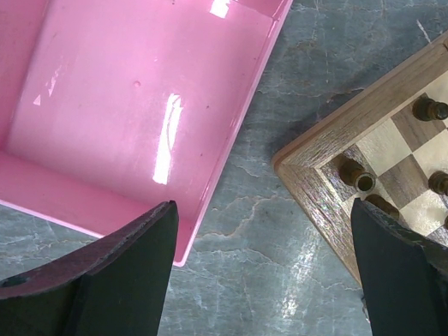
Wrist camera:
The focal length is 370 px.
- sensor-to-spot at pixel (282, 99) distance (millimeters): 268
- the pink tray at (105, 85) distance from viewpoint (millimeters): 266
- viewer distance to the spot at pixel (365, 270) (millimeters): 125
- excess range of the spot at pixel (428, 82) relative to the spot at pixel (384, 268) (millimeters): 132
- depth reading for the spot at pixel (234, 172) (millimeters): 279
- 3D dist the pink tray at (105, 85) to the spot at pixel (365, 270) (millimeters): 213
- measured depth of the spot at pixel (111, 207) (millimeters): 254
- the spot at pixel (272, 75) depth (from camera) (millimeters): 265
